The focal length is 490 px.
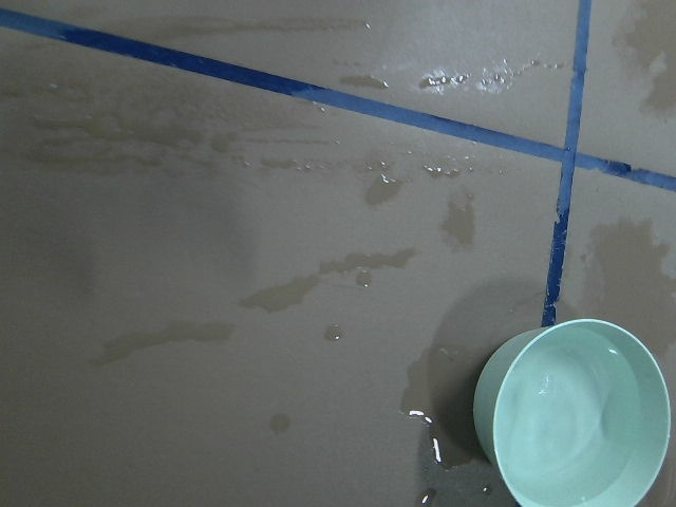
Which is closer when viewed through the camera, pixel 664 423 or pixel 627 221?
pixel 664 423

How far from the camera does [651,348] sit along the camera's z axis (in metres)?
0.348

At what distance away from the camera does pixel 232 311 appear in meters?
0.281

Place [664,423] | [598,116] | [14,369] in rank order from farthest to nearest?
[598,116] → [664,423] → [14,369]

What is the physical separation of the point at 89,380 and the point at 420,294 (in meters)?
0.195

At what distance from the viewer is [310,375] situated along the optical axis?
290 millimetres

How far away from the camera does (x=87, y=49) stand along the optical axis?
0.267m

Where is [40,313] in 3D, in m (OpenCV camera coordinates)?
(-0.156, 0.030, 0.257)

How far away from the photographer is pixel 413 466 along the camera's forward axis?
0.303 meters

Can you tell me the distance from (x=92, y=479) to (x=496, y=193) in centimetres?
29.1

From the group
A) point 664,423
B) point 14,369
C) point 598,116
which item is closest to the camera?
point 14,369

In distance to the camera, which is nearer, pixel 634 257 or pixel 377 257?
pixel 377 257

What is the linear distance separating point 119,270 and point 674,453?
0.392 m

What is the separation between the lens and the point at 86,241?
264 millimetres

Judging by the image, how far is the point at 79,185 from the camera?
26.4cm

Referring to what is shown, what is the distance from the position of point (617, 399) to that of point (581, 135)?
178 mm

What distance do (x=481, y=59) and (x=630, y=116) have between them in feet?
0.398

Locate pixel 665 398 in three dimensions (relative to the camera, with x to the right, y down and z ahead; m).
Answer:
(0.199, 0.087, 0.297)

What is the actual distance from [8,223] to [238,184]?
120 millimetres

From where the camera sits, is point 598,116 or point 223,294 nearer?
point 223,294

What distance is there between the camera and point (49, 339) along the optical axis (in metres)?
0.258

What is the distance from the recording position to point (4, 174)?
25.6 cm

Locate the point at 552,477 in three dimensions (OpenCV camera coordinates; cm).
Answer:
(13.5, 14.0, 30.9)
